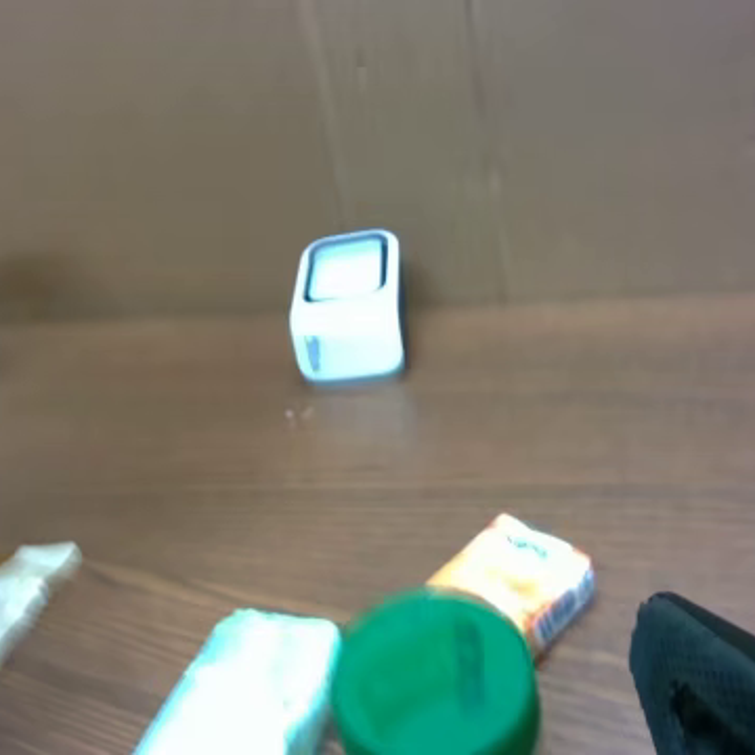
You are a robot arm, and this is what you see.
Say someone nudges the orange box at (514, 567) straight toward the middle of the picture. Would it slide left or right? left
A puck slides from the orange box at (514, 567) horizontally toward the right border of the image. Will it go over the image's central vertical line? no
